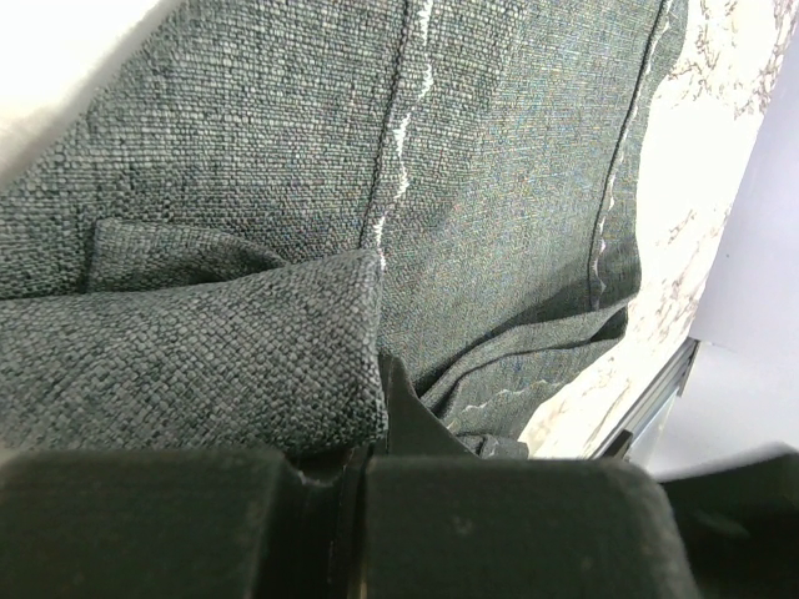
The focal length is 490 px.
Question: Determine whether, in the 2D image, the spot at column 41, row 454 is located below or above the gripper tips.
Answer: below

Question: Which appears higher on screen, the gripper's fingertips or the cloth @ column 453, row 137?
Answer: the cloth @ column 453, row 137

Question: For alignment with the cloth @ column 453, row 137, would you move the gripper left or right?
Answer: right

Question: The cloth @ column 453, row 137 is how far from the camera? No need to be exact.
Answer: 0.14 meters

